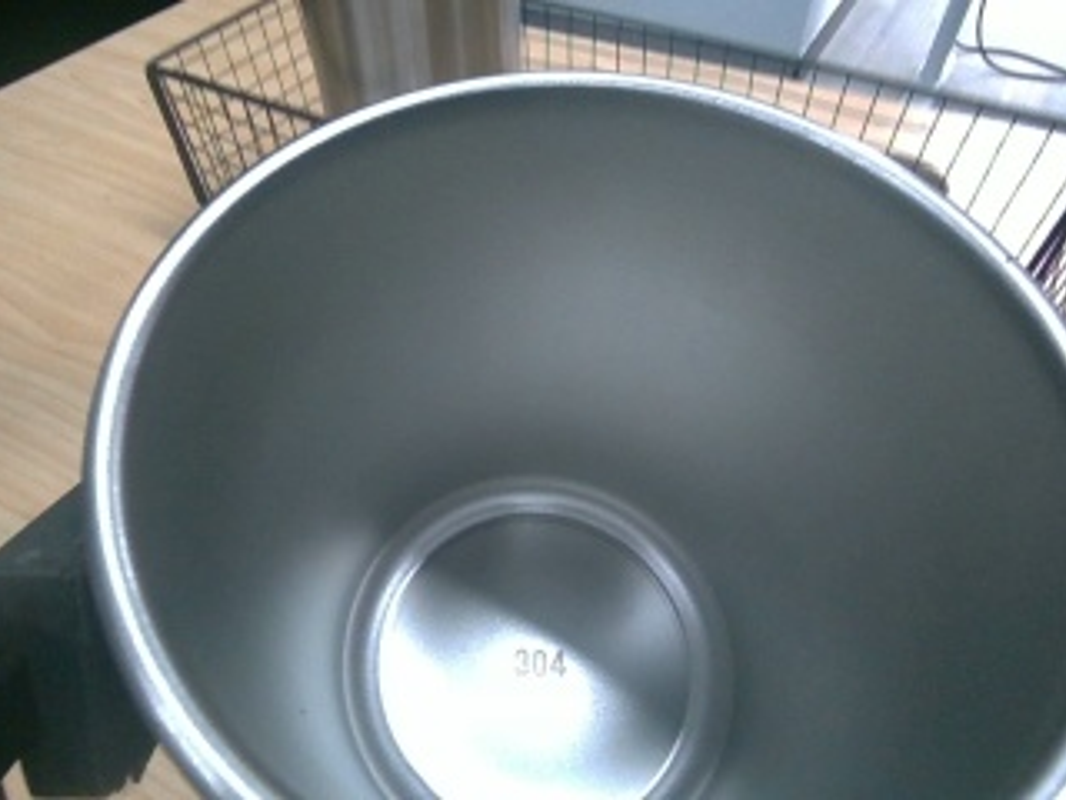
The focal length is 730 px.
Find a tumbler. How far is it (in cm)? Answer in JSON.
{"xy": [411, 41], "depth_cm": 26.1}
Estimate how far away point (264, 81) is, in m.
0.478
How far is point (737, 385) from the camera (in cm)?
10.1
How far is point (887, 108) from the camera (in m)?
0.420
